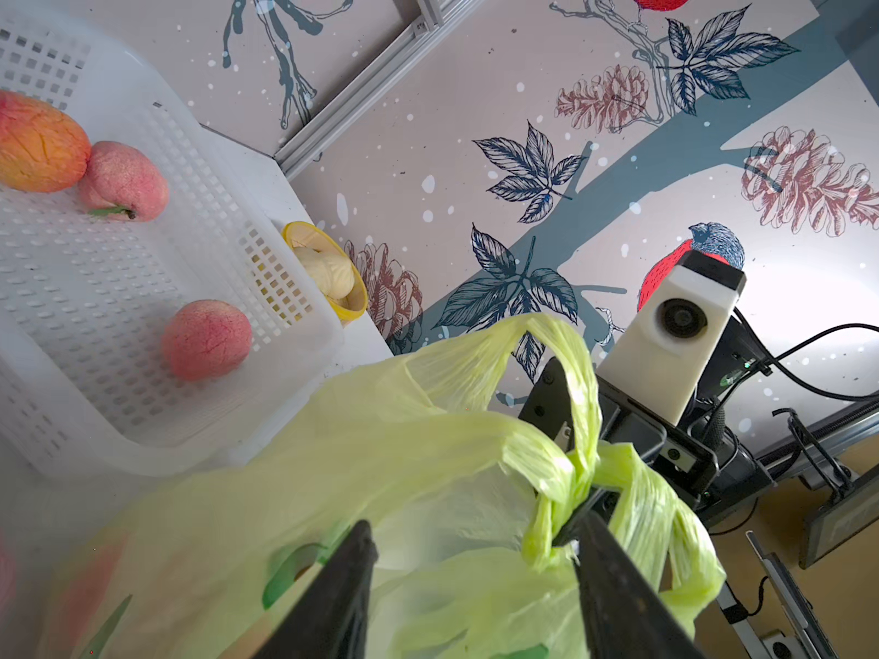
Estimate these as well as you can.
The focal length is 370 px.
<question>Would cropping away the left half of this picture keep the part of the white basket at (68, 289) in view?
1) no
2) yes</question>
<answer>1) no</answer>
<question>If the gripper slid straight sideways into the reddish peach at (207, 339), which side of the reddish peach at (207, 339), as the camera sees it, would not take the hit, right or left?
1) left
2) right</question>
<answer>1) left</answer>
